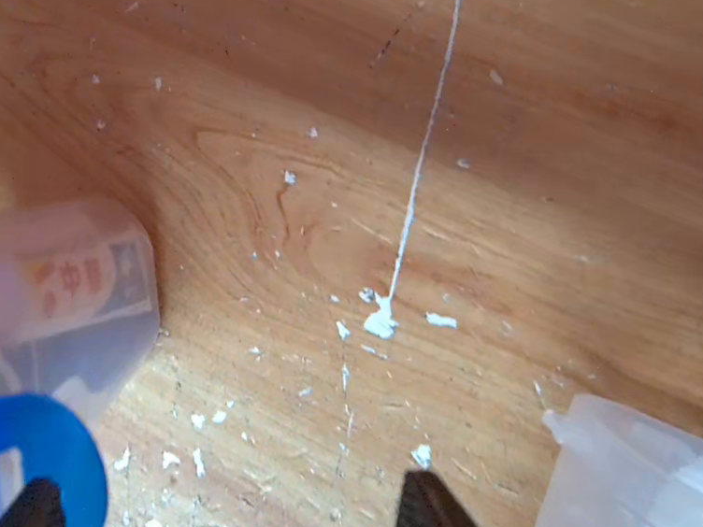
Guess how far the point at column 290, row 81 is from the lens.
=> 23.7 cm.
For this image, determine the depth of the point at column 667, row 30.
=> 23.8 cm.
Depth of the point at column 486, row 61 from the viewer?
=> 23.8 cm.
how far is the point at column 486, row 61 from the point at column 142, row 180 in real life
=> 13.8 cm.
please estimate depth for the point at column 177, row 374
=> 23.7 cm.
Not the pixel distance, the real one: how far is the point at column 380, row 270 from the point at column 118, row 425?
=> 11.3 cm.
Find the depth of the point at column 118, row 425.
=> 23.7 cm.
